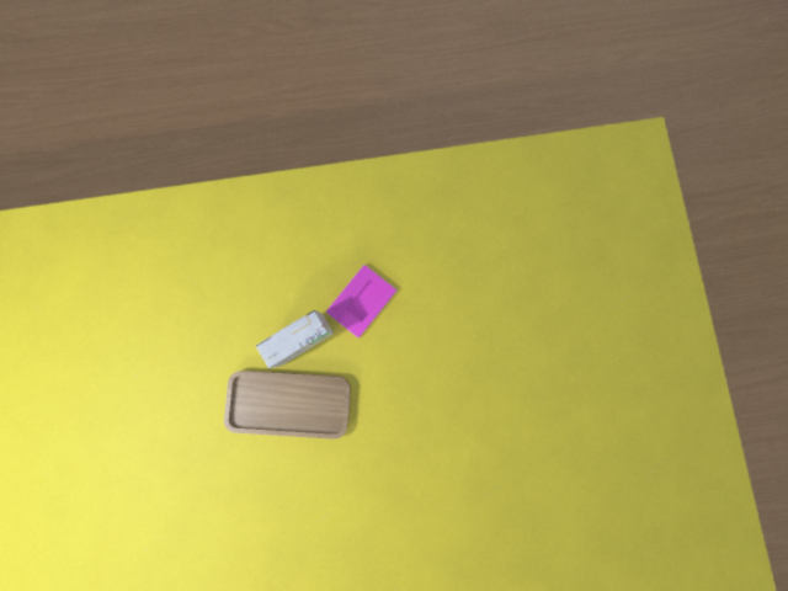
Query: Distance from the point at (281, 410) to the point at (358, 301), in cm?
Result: 18 centimeters
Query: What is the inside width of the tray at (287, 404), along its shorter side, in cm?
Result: 7 centimeters
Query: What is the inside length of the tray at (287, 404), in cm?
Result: 15 centimeters
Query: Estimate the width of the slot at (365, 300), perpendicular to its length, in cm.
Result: 3 centimeters
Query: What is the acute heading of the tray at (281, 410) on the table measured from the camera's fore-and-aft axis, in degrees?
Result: 86 degrees
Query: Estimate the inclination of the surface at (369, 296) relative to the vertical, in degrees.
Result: 90 degrees
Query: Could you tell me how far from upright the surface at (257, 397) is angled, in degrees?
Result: 90 degrees
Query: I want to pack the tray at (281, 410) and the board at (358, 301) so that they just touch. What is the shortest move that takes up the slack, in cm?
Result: 6 centimeters
